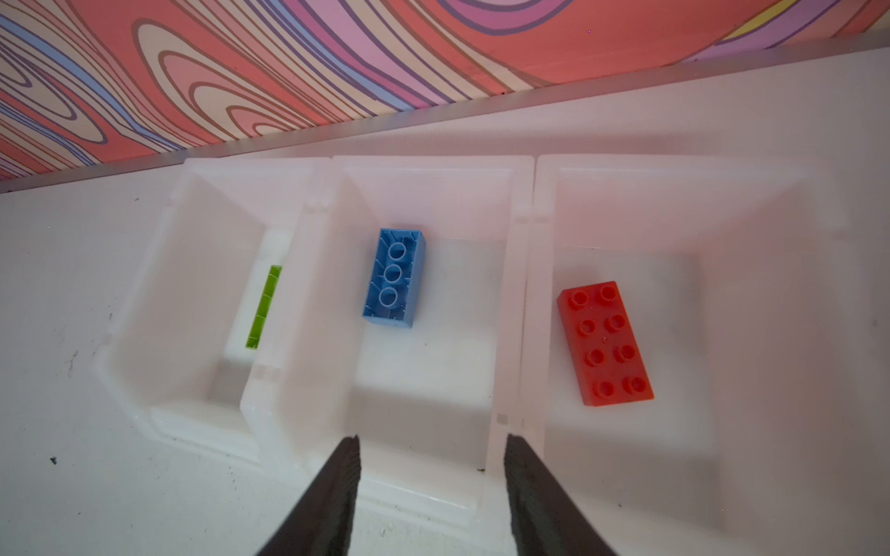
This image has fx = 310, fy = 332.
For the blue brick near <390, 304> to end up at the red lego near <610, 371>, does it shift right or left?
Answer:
right
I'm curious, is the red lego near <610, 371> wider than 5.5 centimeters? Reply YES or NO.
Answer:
NO
